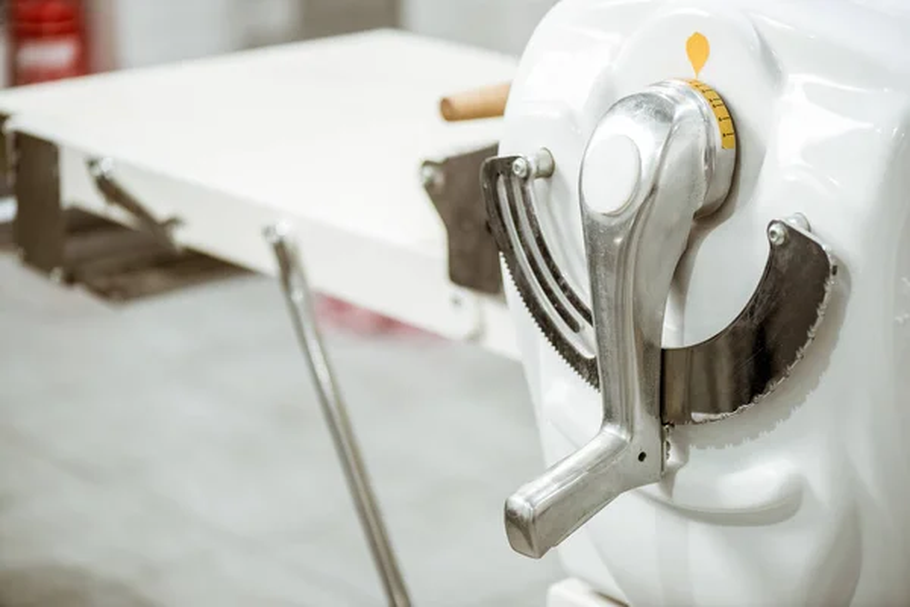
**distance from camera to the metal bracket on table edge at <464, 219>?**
162.7 cm.

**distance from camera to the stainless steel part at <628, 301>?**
125.4 cm.

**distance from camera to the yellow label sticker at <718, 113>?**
124.1 cm.

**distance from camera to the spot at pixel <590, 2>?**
132.5 cm.

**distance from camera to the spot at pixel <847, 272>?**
120.5 cm.

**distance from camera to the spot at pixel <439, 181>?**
163.3 cm.

